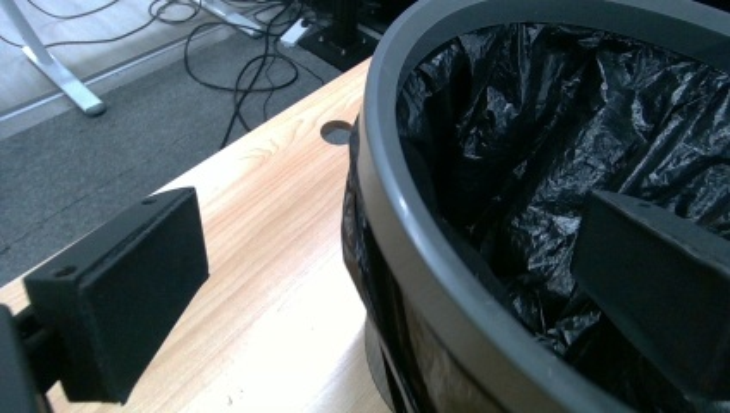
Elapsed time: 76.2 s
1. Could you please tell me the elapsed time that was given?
76.2 s
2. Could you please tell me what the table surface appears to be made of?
Wood or wood-effect laminate
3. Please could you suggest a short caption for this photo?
Gripper at the rim of a lined bin
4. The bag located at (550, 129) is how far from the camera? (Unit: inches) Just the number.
9.8
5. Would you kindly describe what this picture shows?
A robot gripper's two dark jaws are positioned around the rim of a bin lined with a black plastic bag, which stands on a light wood-look table with cables on the grey floor beyond.
